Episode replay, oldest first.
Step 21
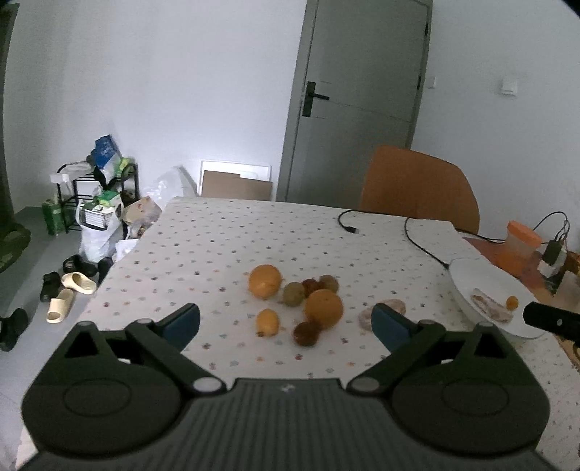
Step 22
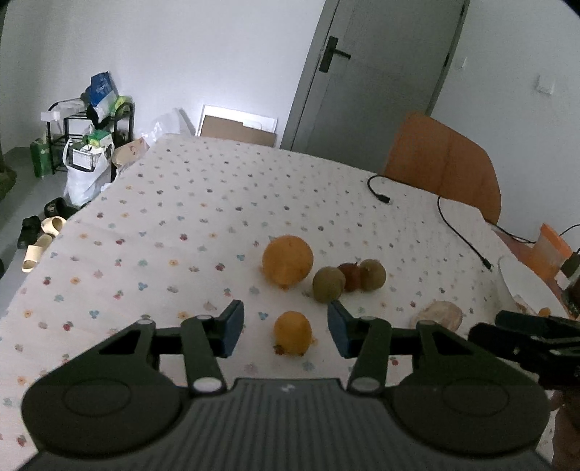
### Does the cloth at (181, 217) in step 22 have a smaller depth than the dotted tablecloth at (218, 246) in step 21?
Yes

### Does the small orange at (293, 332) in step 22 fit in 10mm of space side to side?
No

